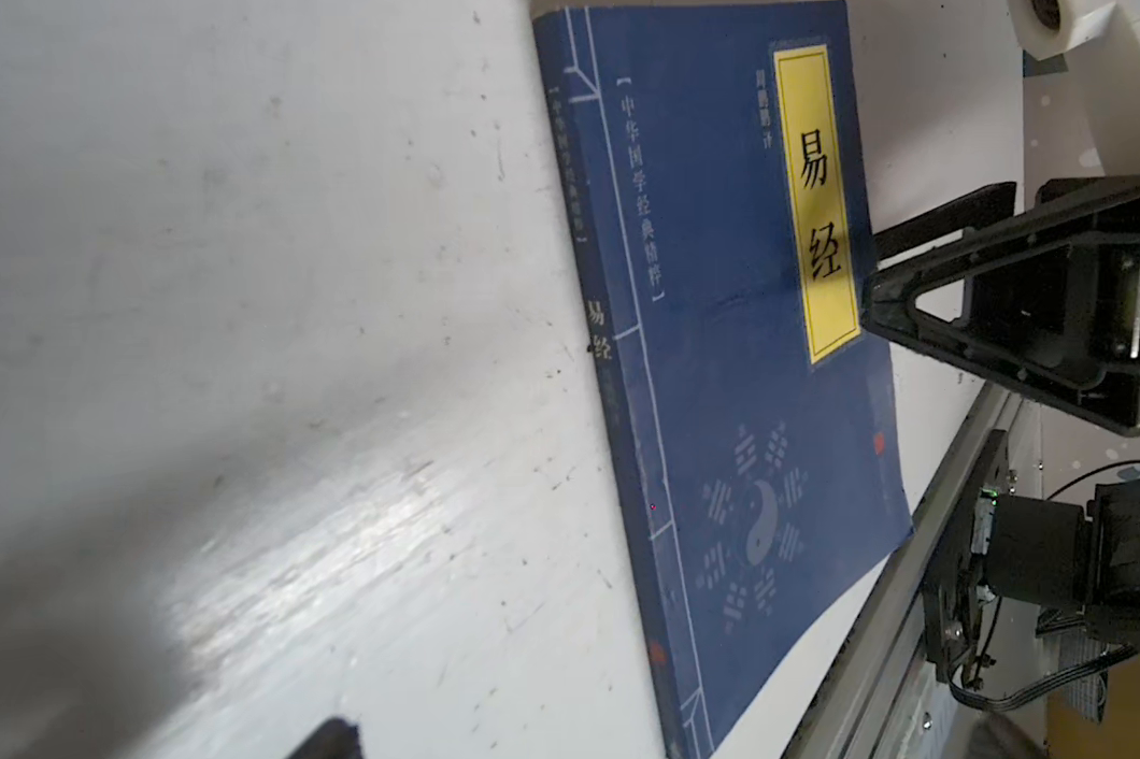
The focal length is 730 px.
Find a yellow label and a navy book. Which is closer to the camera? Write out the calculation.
Yellow label: pixel (797, 67), depth: about 22.3 cm
Navy book: pixel (703, 102), depth: about 18.7 cm
Depths: 18.7 < 22.3
Closer: navy book
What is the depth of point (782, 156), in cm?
21.8
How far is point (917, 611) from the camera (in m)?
0.408
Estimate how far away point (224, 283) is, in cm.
10.3
